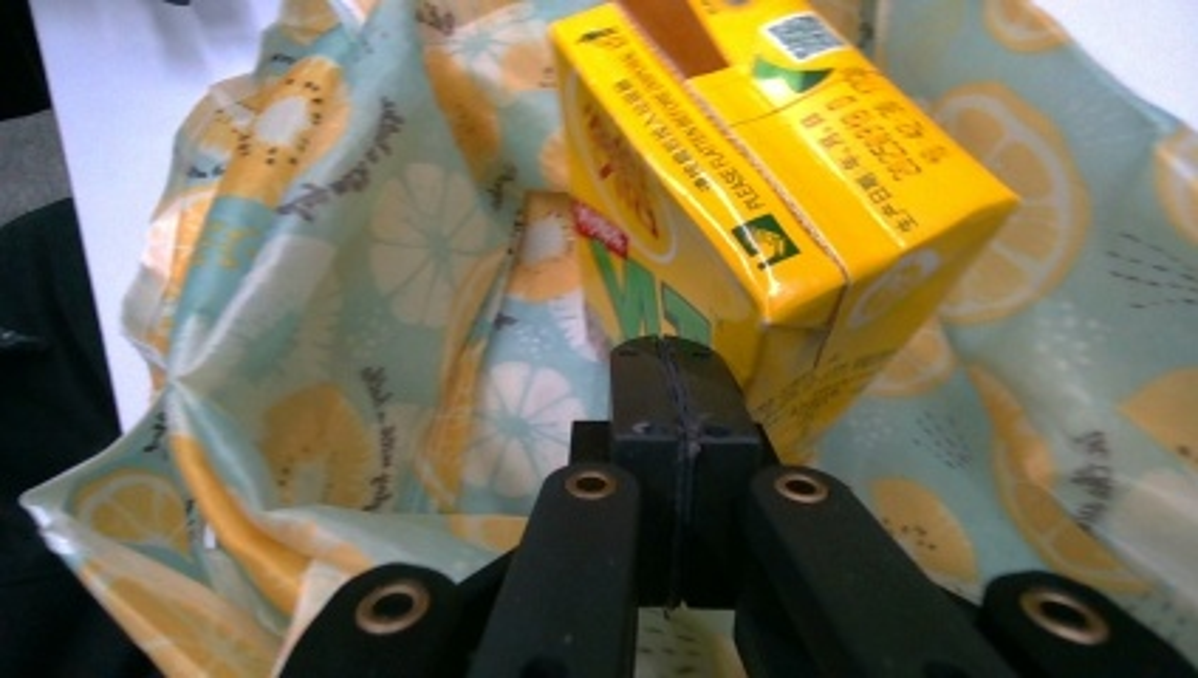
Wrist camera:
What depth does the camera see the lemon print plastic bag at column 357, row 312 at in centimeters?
13.7 centimeters

